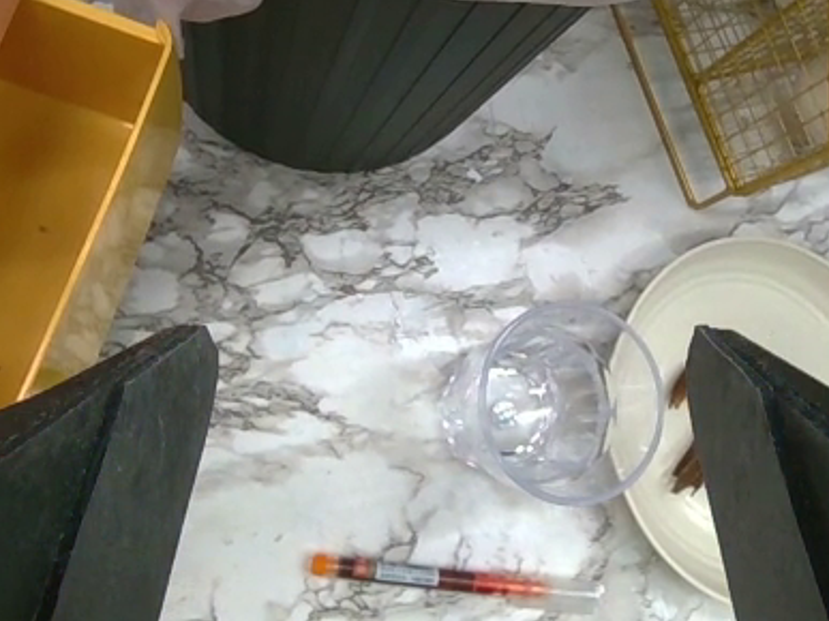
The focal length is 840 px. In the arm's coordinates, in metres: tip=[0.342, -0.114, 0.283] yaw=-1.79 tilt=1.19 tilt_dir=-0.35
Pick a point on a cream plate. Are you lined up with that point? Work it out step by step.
Cream plate: at (767, 290)
Going straight down, the gripper lands at: (284, 439)
Error right in the picture ≈ 0.268 m
Error up in the picture ≈ 0.090 m
Picture right, in the arm's axes = (cos(yaw), sin(yaw)) = (cos(-1.79), sin(-1.79)) = (-0.217, -0.976)
Picture up, in the arm's axes = (-sin(yaw), cos(yaw)) = (0.976, -0.217)
Move = error right × picture right + error up × picture up = 0.268 × (-0.217, -0.976) + 0.090 × (0.976, -0.217) = (0.030, -0.281) m
Goal = tip + move = (0.342, -0.114) + (0.030, -0.281) = (0.372, -0.395) m
Length of the move = √(0.030² + (-0.281)²) = 0.283 m
Lined up (within 0.02 m)? 0.283 ≥ 0.02, so no
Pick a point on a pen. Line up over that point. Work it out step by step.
Pen: at (538, 594)
Going straight down, the gripper lands at: (284, 439)
Error right in the picture ≈ 0.124 m
Error up in the picture ≈ -0.071 m
Picture right, in the arm's axes = (cos(yaw), sin(yaw)) = (cos(-1.79), sin(-1.79)) = (-0.217, -0.976)
Picture up, in the arm's axes = (-sin(yaw), cos(yaw)) = (0.976, -0.217)
Move = error right × picture right + error up × picture up = 0.124 × (-0.217, -0.976) + (-0.071) × (0.976, -0.217) = (-0.096, -0.106) m
Goal = tip + move = (0.342, -0.114) + (-0.096, -0.106) = (0.246, -0.220) m
Length of the move = √((-0.096)² + (-0.106)²) = 0.143 m
Lined up before moving (within 0.02 m)? 0.143 ≥ 0.02, so no
